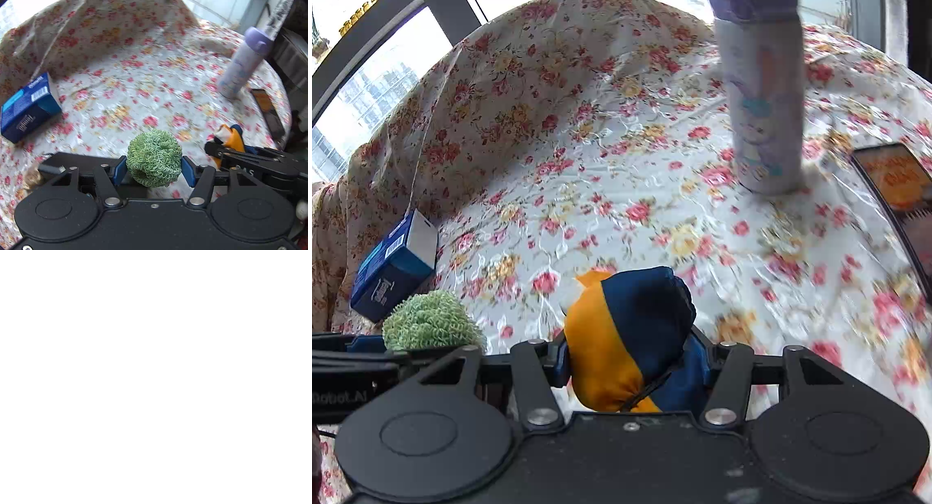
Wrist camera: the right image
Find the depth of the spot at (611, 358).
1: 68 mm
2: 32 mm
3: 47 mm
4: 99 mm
4: 99 mm
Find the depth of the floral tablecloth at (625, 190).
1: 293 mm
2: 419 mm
1: 293 mm
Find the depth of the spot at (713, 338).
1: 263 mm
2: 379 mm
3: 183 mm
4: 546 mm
3: 183 mm
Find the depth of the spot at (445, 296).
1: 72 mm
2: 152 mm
2: 152 mm
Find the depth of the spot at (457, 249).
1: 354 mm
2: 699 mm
1: 354 mm
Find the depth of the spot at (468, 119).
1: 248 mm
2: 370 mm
2: 370 mm
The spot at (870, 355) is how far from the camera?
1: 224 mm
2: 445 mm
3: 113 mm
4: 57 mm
3: 113 mm
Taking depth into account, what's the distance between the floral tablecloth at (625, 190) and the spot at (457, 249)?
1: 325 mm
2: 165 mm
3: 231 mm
3: 231 mm
